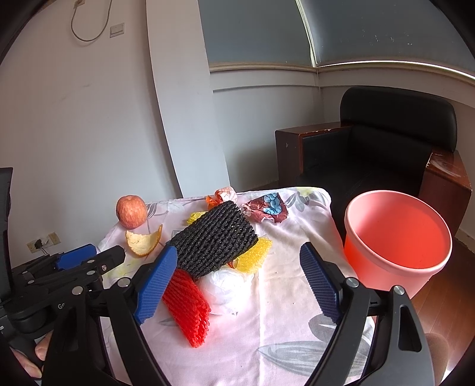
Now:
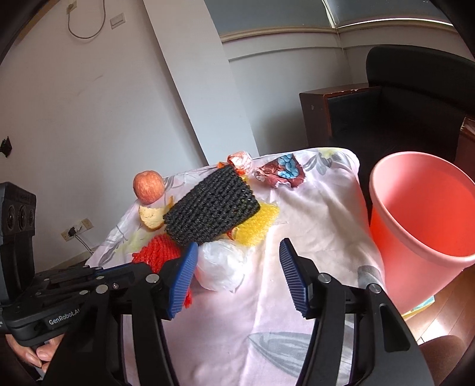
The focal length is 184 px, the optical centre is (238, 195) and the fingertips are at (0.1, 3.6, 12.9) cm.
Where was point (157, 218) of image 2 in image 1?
[143, 245]
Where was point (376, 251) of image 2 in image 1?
[353, 272]
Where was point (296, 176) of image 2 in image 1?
[279, 213]
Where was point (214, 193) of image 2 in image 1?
[220, 227]
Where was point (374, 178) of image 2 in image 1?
[349, 213]
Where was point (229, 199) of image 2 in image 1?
[233, 233]
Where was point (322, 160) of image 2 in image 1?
[300, 198]
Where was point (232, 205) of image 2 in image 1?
[236, 238]
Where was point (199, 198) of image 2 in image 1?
[206, 231]
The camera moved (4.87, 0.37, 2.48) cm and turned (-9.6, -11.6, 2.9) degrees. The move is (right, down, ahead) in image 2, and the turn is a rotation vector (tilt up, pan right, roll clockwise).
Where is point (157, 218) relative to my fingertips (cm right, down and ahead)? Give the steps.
Match in image 1: (143, 245)
Lens distortion: too large to triangulate
Depth by eye: about 34.3 cm
Right of the camera: about -16.3 cm
Down from the camera: about 4.6 cm
Offset = (right, down, depth) - fingertips = (-16.3, 4.6, 34.3) - (0.1, 3.6, 12.9) = (-16.4, 1.0, 21.4) cm
Would the fingertips close on that exact spot? no
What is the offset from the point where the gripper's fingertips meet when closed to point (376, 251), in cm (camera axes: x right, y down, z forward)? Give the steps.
Match in image 1: (353, 272)
Lens distortion: large, but it mostly cancels out here
Corrected for the turn = (353, 272) rotated by (9.6, 11.6, -2.9) degrees = (408, 240)
Parallax in x = 408 - 376 = 32 px
Pixels from centre = 408 - 238 = 170 px
Depth = (focal length * move right - pixels from centre * move ahead) / parallax = (184 * 4.87 - 170 * 2.48) / 32 = (896.08 - 421.6) / 32 = 474.48 / 32 = 14.8 cm
Right of the camera: about 14.8 cm
Down from the camera: about 6.0 cm
Offset = (right, down, depth) - fingertips = (14.8, 6.0, 14.8) - (0.1, 3.6, 12.9) = (14.7, 2.4, 1.9) cm
Would the fingertips close on that exact spot? no
